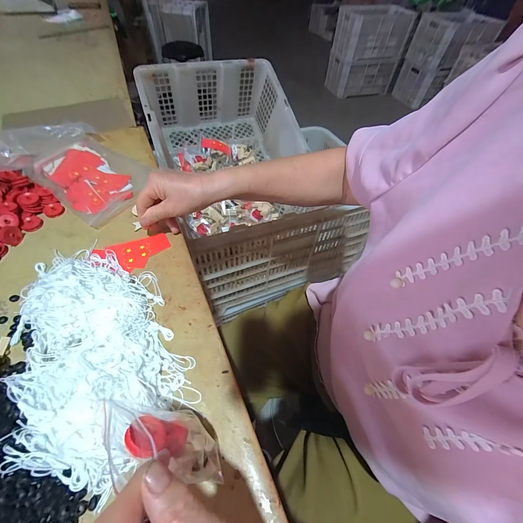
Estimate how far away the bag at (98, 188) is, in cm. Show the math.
Edges: (59, 149), (132, 208)
Actual size: about 17.6 cm
Apparent size = sqrt((132 - 59)^2 + (208 - 149)^2) = 94 px
Focal length: about 250 px
Depth = focal length * actual size / apparent size = 250 * 17.6 / 94 = 46.8 cm
